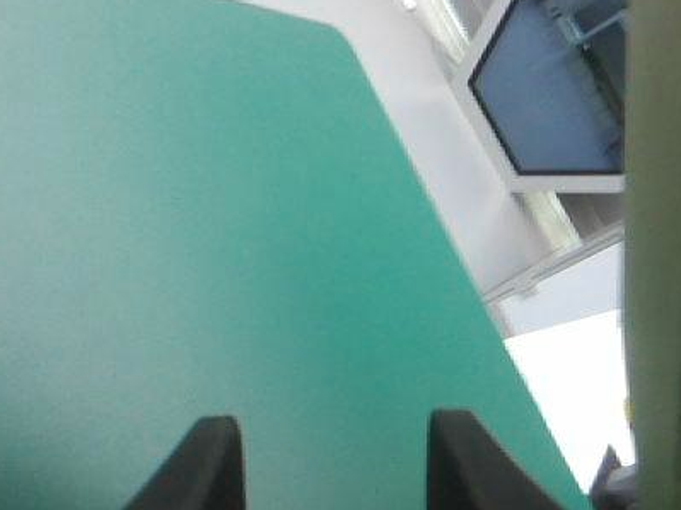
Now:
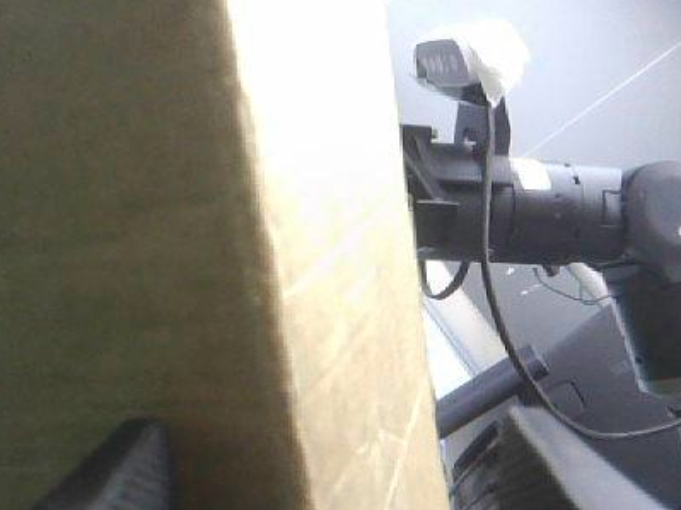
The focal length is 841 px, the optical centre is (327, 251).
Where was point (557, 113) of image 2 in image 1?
out of view
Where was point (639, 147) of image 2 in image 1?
out of view
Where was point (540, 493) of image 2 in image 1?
on the gripper
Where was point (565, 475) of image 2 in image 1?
on the gripper
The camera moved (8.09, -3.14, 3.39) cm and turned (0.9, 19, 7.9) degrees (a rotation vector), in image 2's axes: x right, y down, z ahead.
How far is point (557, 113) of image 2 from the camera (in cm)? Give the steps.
Same point in image 1: out of view, so can't triangulate
Depth ≈ 139.8 cm
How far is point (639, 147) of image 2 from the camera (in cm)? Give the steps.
Same point in image 1: out of view, so can't triangulate
Depth ≈ 138.8 cm
